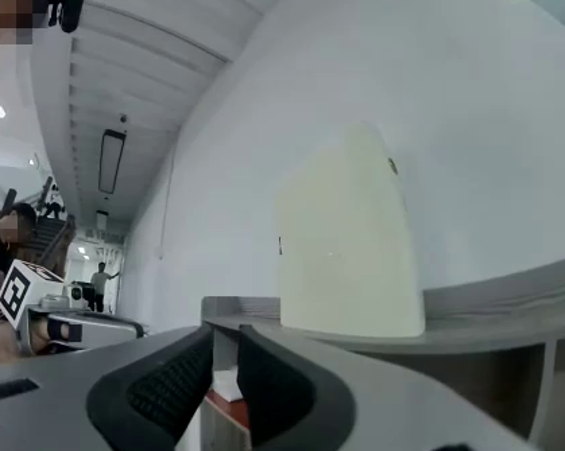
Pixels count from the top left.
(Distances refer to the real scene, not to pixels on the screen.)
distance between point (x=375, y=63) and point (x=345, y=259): 49.1 cm
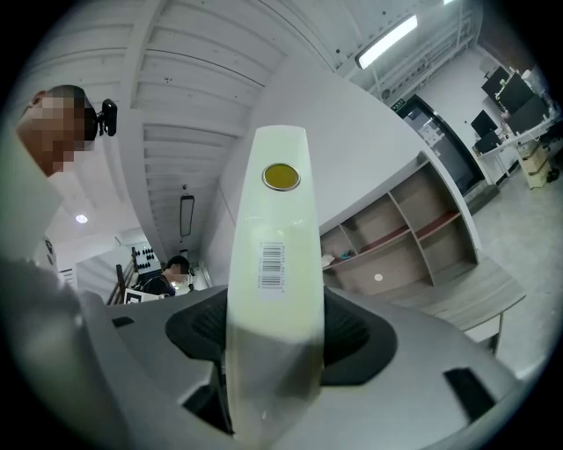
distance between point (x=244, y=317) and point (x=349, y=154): 95.0 cm
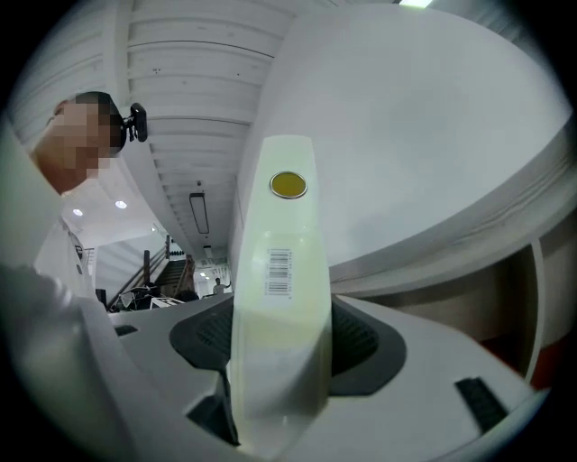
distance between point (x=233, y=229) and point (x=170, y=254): 446.0 cm
